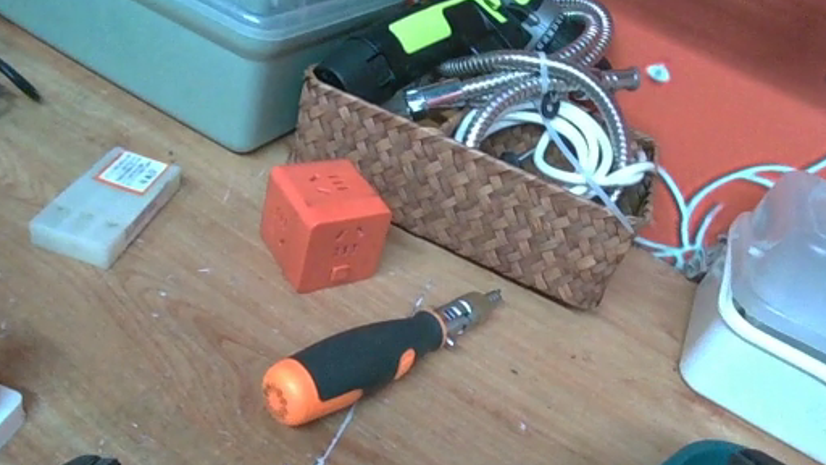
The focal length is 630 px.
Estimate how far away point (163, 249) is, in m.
0.396
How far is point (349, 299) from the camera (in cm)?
41.1
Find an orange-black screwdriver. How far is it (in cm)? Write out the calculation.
Location: (363, 359)
Opposite edges: (371, 323), (396, 379)
Span in the image = √((396 − 371)² + (379 − 323)²) = 61 px
True span ≈ 3.4 cm
Depth = focal length × true span ÷ span in the image = 630 × 3.4 ÷ 61 = 35.1 cm
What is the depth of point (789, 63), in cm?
48.7
